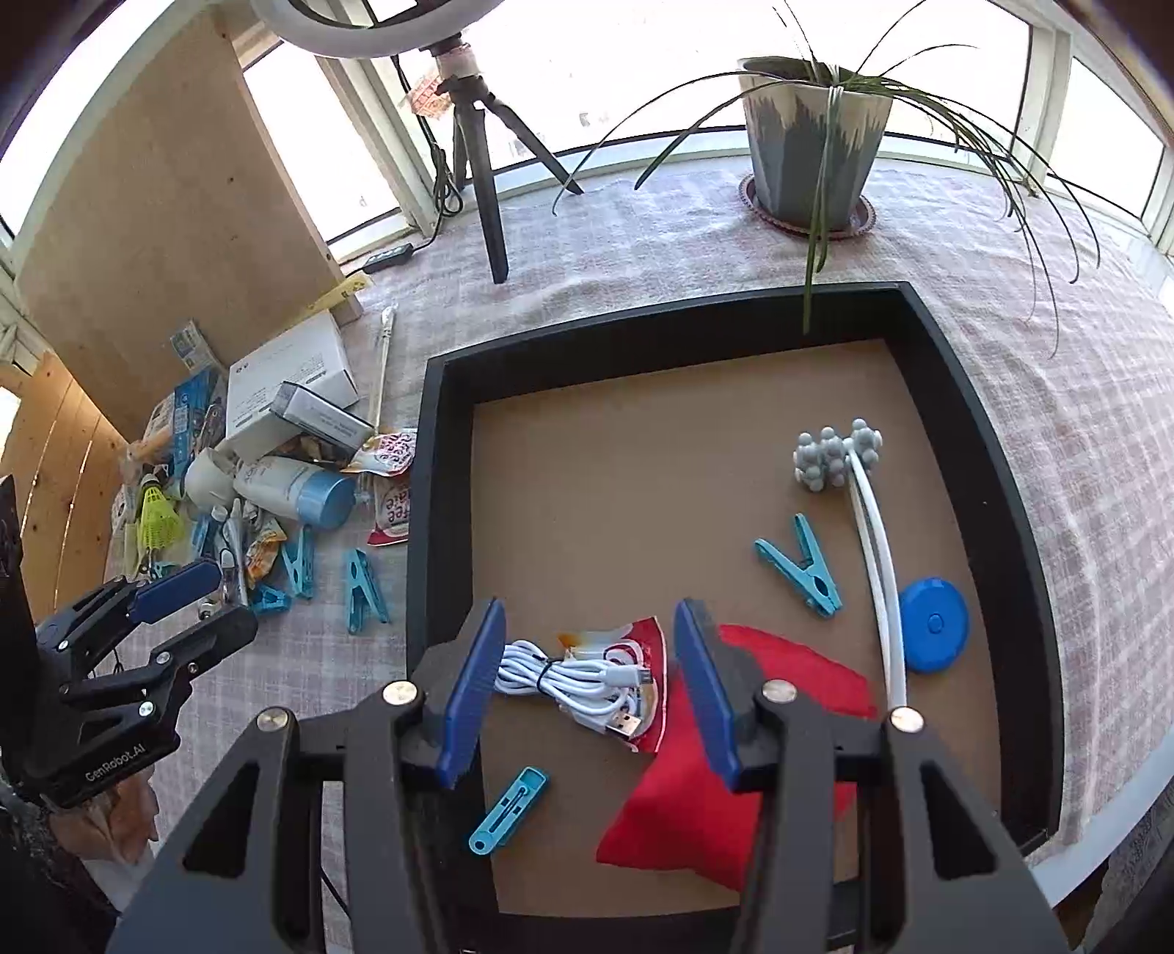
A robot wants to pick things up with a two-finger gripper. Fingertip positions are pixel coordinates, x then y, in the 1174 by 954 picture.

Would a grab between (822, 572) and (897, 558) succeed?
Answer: Yes

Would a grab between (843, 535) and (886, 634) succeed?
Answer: No

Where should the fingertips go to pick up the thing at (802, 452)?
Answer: [[820, 569], [885, 521]]

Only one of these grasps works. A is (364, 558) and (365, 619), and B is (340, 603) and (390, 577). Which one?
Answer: B

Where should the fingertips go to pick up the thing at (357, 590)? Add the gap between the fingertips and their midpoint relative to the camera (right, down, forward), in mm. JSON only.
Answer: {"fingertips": [[340, 602], [391, 578]], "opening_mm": 44, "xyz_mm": [-142, 64, 257]}

